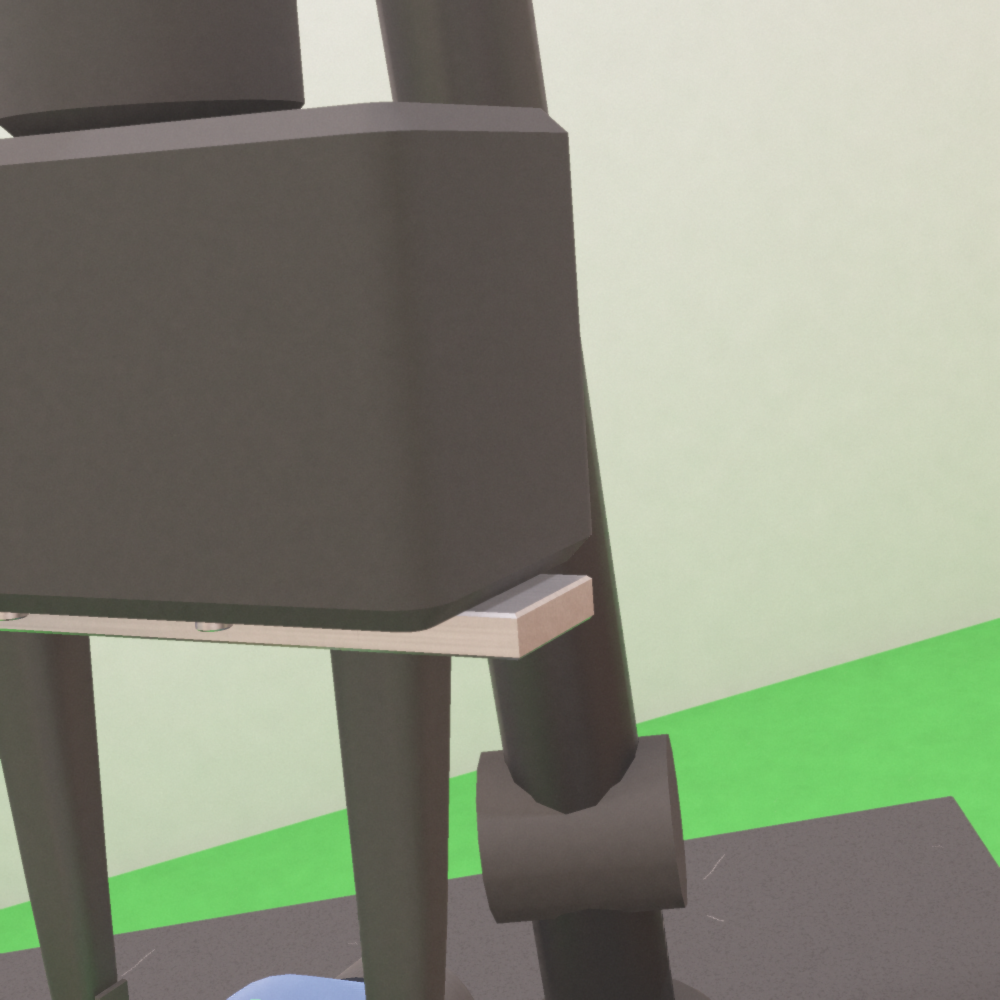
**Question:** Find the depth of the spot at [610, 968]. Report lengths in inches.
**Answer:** approximately 30.1 in

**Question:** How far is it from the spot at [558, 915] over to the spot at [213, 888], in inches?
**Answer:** approximately 77.9 in

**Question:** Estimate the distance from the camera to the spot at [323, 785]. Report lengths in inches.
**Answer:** approximately 110.5 in

